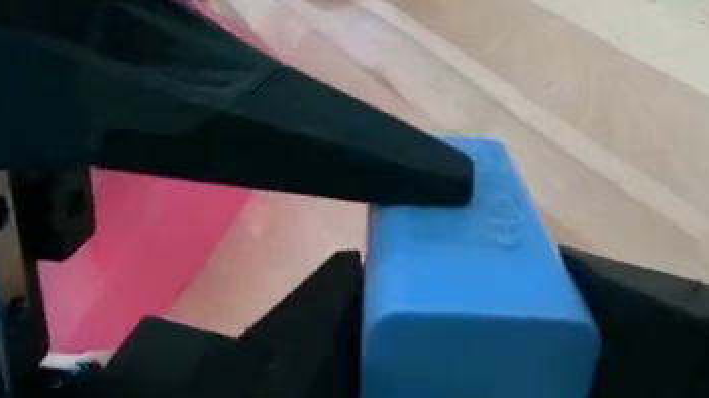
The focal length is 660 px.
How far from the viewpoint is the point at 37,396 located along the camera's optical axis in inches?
5.30

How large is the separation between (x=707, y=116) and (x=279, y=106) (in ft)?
0.890

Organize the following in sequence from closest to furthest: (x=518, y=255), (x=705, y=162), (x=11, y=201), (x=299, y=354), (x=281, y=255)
1. (x=299, y=354)
2. (x=518, y=255)
3. (x=11, y=201)
4. (x=705, y=162)
5. (x=281, y=255)

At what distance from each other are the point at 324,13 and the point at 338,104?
15.53 inches

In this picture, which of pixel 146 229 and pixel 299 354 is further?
pixel 146 229

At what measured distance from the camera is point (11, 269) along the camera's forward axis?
0.424 ft

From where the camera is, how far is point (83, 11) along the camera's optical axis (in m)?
0.112

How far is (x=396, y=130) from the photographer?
101mm

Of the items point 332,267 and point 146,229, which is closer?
point 332,267

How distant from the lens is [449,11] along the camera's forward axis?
0.408m

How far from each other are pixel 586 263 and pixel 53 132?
0.249 feet

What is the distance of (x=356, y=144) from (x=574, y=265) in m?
0.035

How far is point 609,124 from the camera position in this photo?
328 millimetres

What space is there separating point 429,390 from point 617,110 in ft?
0.933

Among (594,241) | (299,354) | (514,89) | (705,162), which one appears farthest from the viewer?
(514,89)

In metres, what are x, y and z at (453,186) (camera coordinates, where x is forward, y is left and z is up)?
(0.098, -0.015, 0.002)

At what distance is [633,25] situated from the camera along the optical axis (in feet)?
1.092

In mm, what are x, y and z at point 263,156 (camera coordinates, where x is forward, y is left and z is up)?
(93, 13, 6)

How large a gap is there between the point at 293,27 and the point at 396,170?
420 mm

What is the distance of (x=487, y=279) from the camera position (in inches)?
3.31

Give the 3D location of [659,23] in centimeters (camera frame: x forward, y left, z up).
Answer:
(32.4, -15.7, 9.0)

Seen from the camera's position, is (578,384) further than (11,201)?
No

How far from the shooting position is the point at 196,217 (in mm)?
454
